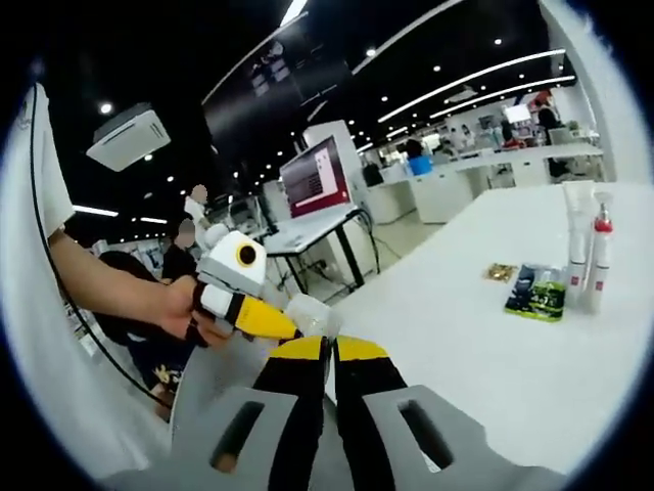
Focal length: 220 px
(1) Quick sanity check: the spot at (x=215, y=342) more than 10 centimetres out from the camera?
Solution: yes
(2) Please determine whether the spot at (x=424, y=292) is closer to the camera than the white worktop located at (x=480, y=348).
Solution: no
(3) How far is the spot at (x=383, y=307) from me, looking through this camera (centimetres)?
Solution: 43.7
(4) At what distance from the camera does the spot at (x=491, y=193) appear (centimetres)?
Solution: 83.0
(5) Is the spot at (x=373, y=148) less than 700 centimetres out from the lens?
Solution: yes
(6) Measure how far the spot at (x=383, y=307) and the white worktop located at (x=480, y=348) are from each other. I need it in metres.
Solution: 0.235
